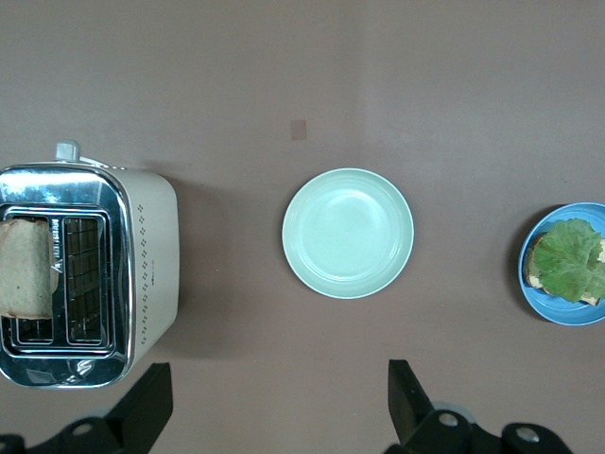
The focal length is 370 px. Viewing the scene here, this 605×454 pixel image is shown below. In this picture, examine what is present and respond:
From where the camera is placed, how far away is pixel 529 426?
98 mm

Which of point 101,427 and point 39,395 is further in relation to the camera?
point 39,395

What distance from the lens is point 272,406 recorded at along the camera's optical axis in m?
0.604

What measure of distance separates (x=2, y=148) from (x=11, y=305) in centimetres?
30.9

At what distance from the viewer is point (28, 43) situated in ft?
1.737

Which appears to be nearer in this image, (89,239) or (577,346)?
(89,239)

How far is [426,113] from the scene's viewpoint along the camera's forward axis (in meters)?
0.561

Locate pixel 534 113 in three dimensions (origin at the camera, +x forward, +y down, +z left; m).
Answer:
(0.567, -0.183, -0.358)

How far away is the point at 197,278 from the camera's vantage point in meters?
0.576

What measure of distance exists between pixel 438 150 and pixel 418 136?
0.126 ft

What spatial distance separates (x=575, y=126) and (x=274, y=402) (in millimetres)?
654

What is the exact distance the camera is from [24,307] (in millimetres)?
377

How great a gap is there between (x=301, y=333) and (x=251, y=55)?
43.6cm

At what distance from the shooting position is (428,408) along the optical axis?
0.379 feet

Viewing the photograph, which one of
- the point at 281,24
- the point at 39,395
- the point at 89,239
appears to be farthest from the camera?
the point at 39,395

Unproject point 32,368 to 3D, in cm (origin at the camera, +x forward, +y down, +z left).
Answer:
(39.9, 15.1, 30.0)

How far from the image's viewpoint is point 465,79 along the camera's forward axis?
55.8 cm

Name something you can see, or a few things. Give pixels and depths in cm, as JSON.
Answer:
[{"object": "plate", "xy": [565, 315], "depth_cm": 58.7}]
